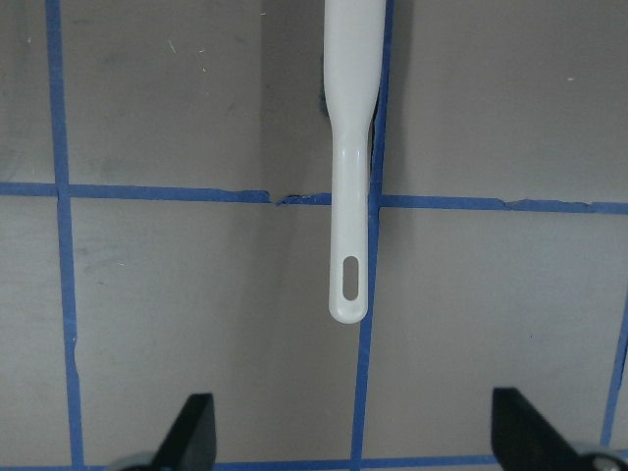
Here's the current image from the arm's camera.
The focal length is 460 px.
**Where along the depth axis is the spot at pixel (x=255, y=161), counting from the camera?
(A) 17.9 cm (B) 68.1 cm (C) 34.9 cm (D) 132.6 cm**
C

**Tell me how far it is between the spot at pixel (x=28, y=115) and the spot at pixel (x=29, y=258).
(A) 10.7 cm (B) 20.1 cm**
A

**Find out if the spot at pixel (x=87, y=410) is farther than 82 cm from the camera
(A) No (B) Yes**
A

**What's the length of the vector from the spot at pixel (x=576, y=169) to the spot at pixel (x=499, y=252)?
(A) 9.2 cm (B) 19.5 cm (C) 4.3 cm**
A

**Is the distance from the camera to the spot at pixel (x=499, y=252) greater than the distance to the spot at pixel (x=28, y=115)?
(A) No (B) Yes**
B

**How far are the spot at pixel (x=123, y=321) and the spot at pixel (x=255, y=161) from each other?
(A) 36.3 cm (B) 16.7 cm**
B

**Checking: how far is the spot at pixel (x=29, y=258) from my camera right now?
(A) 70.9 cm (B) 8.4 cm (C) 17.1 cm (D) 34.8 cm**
D

